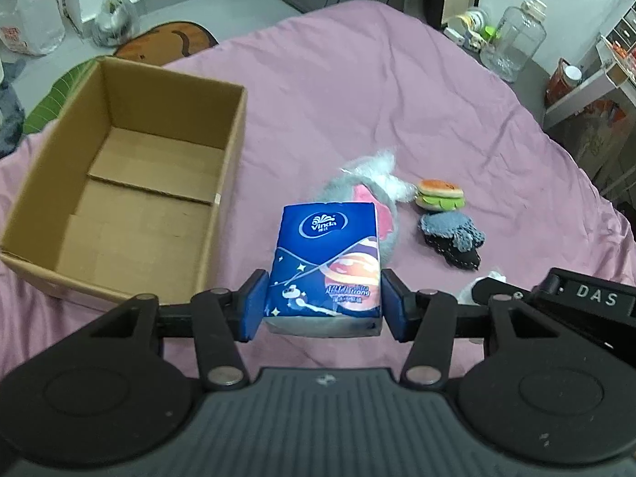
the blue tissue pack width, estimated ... 4.6 cm
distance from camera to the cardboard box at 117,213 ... 26.9 cm
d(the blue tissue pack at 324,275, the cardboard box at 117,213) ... 23.2 cm
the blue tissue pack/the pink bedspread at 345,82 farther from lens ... The pink bedspread
